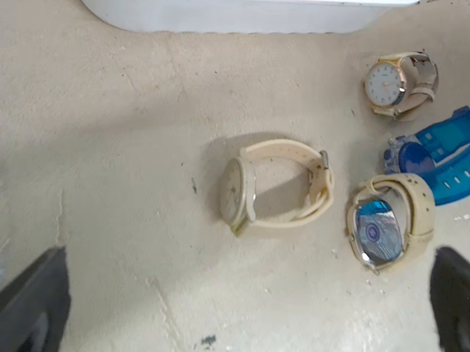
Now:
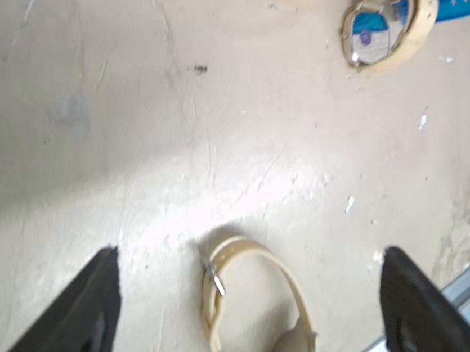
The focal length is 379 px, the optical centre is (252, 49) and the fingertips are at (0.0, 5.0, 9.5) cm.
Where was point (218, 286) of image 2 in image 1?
out of view
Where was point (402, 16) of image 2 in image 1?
[402, 208]
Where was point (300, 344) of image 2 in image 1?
out of view
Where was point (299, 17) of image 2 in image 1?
[300, 234]
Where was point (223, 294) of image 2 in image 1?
out of view
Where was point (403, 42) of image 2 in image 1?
[410, 242]
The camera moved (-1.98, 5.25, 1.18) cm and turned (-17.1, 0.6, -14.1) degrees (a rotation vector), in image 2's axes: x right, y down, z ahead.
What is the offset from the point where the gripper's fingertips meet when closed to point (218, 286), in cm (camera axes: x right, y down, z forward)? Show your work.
Match in image 1: out of view, so can't triangulate
Depth by eye ≈ 17.4 cm
Right of the camera ≈ -1.6 cm
Down from the camera ≈ 10.2 cm
From the fingertips = (right, down, depth) − fingertips = (-1.6, 10.2, 17.4) − (0.0, 5.0, 9.5) = (-1.6, 5.2, 7.9) cm
Would closing now pinch that exact spot? no
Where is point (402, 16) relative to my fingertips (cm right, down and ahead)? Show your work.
Match in image 1: (402, 208)
Lens distortion: small, but non-square pixels can throw off triangulation
Depth by eye ≈ 21.4 cm
Right of the camera ≈ 8.5 cm
Down from the camera ≈ -1.7 cm
From the fingertips = (right, down, depth) − fingertips = (8.5, -1.7, 21.4) − (0.0, 5.0, 9.5) = (8.5, -6.7, 11.9) cm
Would closing now pinch that exact spot? no
